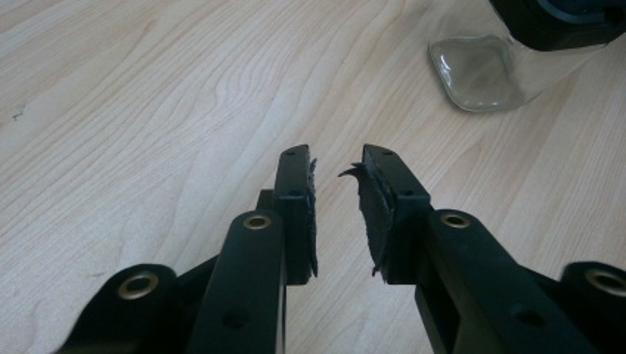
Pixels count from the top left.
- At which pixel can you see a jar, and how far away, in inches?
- (479, 67), 9.8 inches
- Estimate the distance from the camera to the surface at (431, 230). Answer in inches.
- Roughly 2.9 inches
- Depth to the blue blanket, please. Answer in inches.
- Can't see any blue blanket
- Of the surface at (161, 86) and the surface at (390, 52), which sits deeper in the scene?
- The surface at (390, 52)
